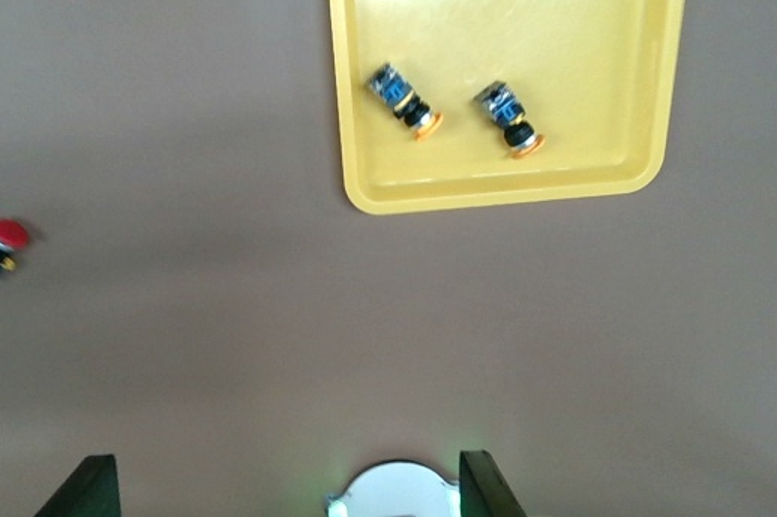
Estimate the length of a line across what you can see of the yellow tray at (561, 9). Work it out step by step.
True span ≈ 33.4 cm
Opposite edges: (336, 78), (677, 47)
Span in pixels = √((677 - 336)² + (78 - 47)²) = 342 px
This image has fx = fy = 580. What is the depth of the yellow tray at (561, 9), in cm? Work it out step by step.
Distance = focal length × true span / span in pixels = 580 × 33.4 / 342 = 56.6 cm
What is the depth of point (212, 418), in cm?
73.9
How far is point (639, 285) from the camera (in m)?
0.678
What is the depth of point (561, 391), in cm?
73.2
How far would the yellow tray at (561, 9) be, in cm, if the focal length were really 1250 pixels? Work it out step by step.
Distance = focal length × true span / span in pixels = 1250 × 33.4 / 342 = 122.1 cm
